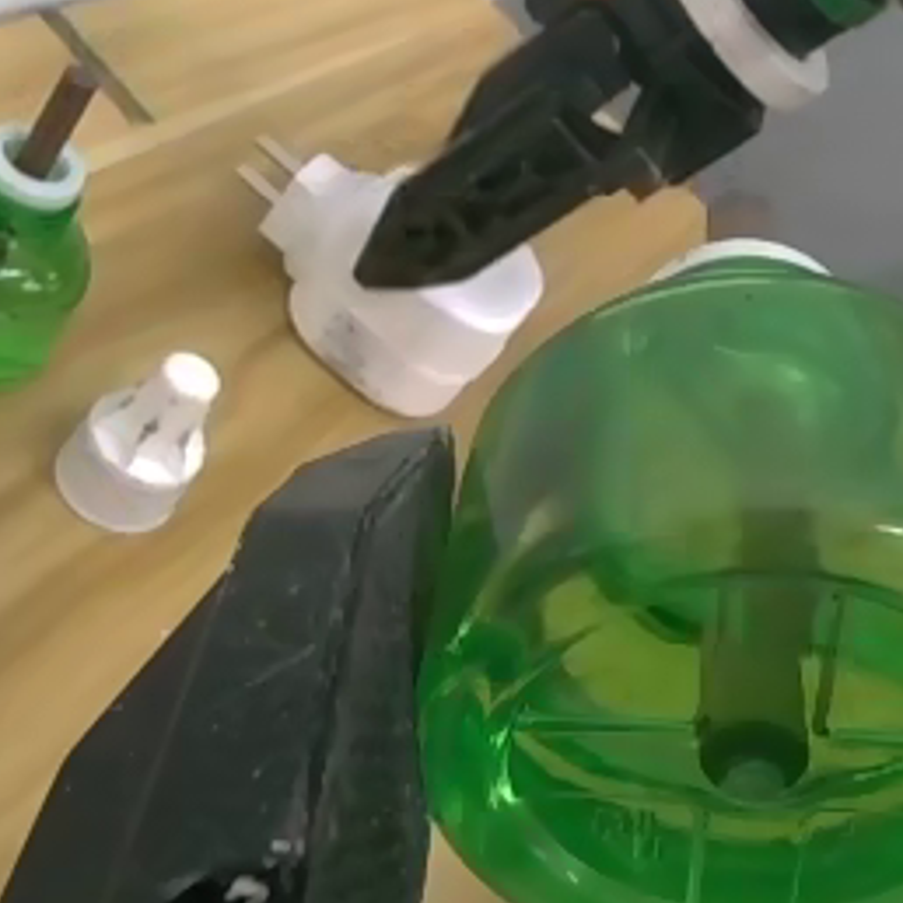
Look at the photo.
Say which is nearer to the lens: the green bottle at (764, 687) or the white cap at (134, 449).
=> the green bottle
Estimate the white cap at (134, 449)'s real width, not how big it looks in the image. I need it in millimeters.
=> roughly 26 mm
